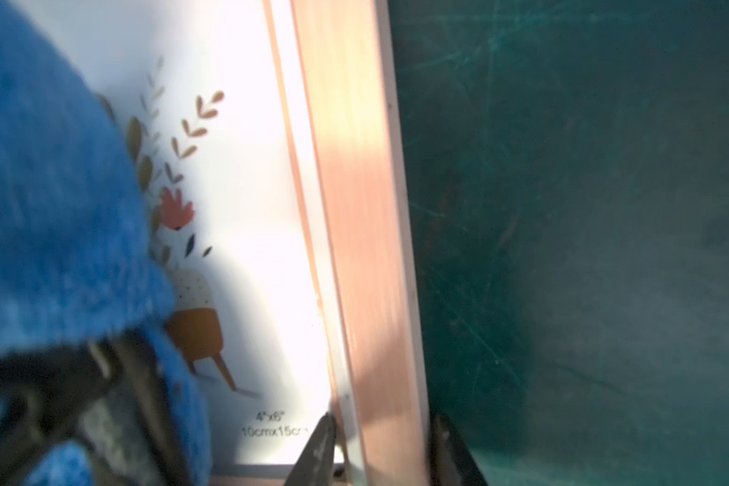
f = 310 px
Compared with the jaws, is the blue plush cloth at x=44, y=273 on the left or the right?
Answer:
Pretty sure it's left.
